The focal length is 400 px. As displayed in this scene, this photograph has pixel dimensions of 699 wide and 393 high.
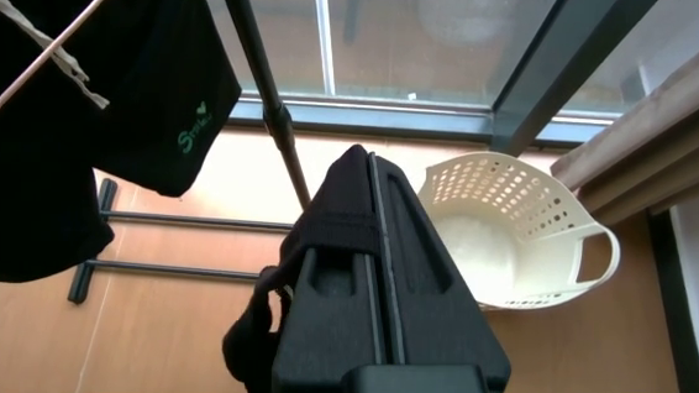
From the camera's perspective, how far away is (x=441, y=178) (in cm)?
104.7

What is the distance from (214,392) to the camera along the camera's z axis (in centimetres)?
110.2

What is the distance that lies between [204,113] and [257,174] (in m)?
0.639

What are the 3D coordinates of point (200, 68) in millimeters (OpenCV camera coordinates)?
(-252, -216, 661)

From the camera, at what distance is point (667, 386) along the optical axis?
43.42 inches

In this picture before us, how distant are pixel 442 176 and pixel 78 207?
0.791 meters

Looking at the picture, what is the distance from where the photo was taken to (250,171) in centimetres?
135.1

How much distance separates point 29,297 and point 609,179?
1.704 metres

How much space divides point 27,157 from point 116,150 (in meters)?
0.122

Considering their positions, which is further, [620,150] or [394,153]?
[394,153]

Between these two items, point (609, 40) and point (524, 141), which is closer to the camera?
point (609, 40)

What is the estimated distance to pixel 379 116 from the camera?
1.369 metres

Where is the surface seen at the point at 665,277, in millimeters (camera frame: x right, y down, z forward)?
(906, 232, 1181)

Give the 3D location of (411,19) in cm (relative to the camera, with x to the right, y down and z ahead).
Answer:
(16.0, -45.5, 102.2)

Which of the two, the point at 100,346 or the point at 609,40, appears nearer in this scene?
the point at 609,40

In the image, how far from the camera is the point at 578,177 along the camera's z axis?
1.092 meters

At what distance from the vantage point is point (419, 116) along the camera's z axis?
4.492ft

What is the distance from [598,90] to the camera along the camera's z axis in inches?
48.65

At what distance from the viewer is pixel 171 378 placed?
1116 millimetres

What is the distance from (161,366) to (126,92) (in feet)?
2.943

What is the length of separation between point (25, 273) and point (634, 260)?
4.869ft
